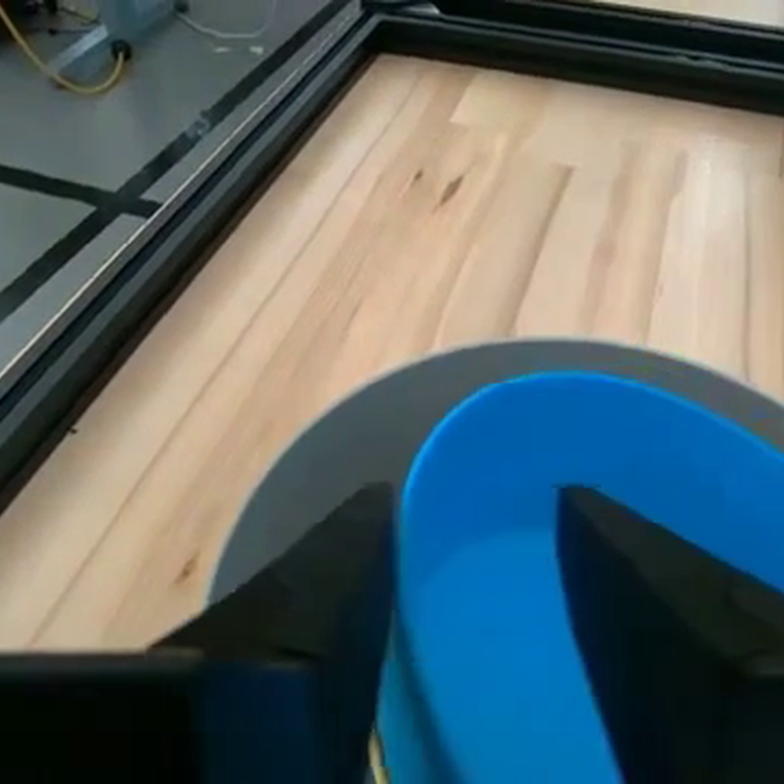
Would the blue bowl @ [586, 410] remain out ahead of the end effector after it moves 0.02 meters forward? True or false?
true
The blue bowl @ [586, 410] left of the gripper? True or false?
false
